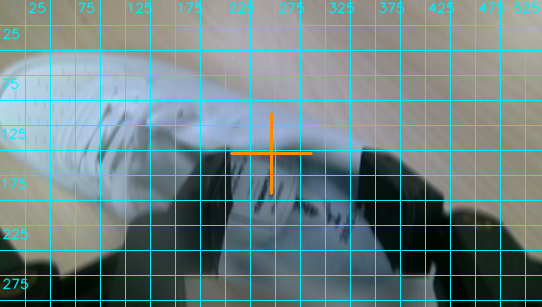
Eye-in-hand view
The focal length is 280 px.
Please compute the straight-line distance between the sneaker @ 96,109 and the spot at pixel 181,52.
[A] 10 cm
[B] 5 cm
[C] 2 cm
A
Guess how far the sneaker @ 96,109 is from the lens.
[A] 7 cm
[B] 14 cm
B
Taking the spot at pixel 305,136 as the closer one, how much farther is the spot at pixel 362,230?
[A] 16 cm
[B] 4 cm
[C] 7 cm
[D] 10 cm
B
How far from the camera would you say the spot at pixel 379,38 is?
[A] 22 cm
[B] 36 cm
A
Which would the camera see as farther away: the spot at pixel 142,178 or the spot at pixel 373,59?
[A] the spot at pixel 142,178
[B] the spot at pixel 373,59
B
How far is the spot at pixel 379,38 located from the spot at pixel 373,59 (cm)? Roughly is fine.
2 cm
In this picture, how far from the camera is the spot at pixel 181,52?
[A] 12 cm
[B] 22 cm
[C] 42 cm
B
